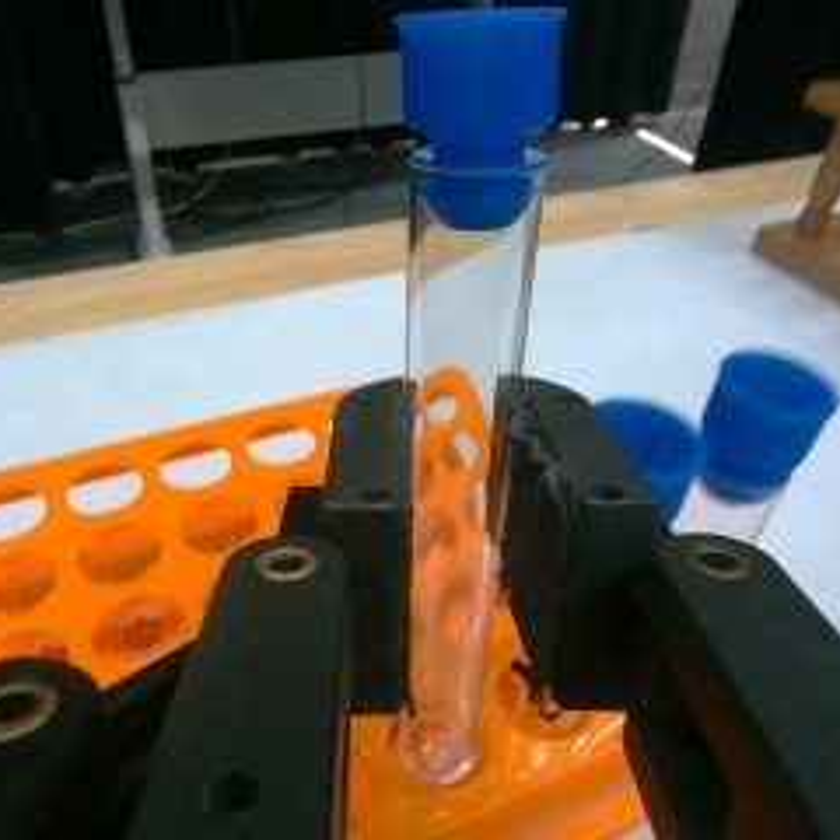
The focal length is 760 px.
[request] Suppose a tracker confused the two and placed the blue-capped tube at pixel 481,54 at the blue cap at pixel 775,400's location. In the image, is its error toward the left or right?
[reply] right
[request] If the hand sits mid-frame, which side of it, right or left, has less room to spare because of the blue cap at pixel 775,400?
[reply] right
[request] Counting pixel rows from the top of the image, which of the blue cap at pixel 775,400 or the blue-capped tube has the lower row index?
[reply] the blue-capped tube
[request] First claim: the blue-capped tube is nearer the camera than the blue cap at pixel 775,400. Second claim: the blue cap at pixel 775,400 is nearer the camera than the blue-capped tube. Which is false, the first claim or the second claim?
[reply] the second claim
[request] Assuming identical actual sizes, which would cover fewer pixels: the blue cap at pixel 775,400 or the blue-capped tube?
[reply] the blue cap
